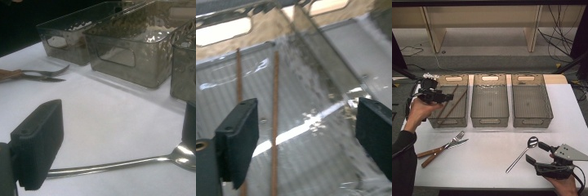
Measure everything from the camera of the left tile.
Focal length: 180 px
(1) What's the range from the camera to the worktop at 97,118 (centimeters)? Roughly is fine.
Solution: 25
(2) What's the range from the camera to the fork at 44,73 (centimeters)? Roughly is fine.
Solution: 38
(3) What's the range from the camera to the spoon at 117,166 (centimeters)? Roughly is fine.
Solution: 18
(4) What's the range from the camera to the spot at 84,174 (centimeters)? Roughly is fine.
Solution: 18
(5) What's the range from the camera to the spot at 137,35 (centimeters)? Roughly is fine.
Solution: 45
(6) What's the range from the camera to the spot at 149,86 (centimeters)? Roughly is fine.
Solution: 27
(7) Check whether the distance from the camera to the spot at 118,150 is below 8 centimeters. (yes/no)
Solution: no
